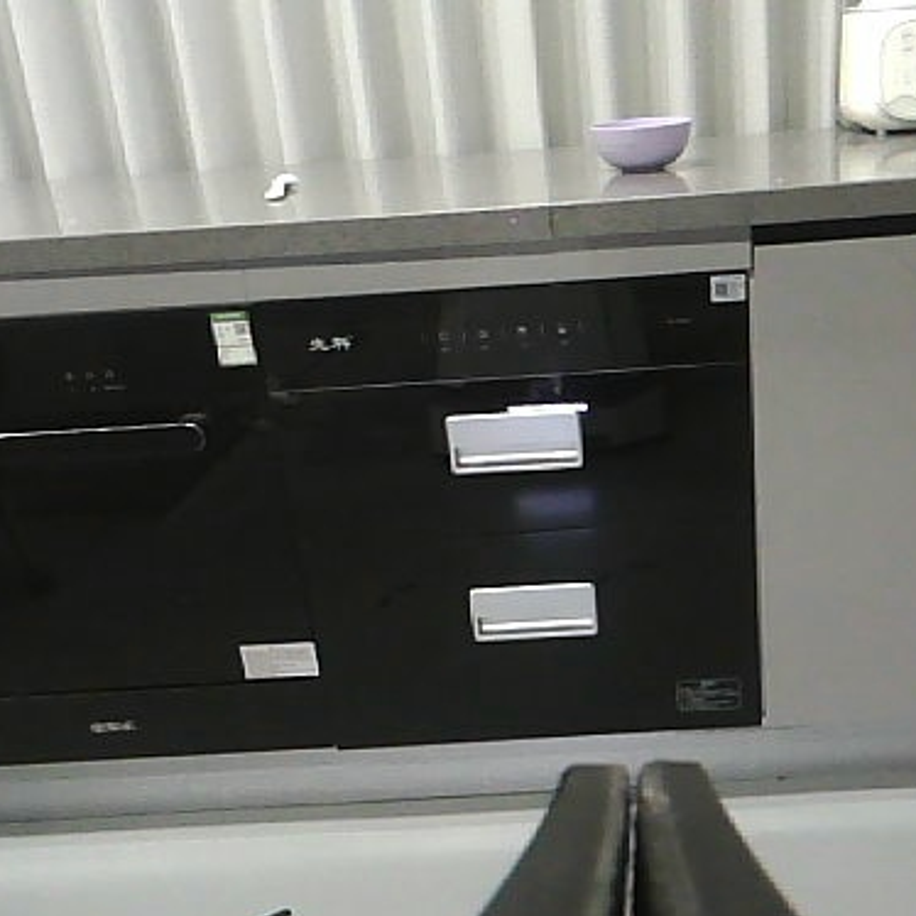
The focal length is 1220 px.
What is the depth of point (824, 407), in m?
1.462
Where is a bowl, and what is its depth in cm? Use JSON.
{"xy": [633, 145], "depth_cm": 152.0}
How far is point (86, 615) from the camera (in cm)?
158.7
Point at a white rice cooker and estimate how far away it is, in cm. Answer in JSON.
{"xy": [912, 55], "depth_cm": 168.0}
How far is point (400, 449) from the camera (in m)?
1.493
